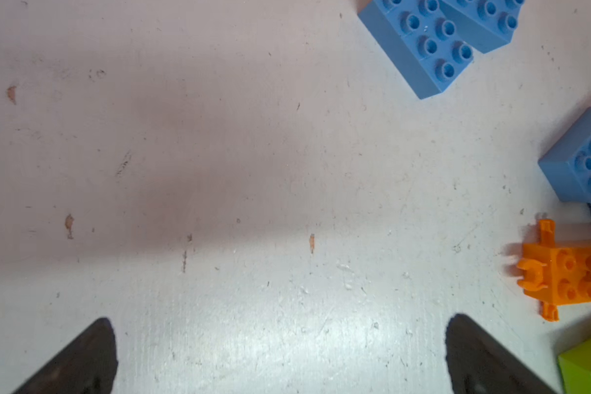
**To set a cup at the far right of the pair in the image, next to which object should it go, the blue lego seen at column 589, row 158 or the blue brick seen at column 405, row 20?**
the blue lego

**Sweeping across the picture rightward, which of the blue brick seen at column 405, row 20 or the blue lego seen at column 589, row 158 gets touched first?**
the blue brick

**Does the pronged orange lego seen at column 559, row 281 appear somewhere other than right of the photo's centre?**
no

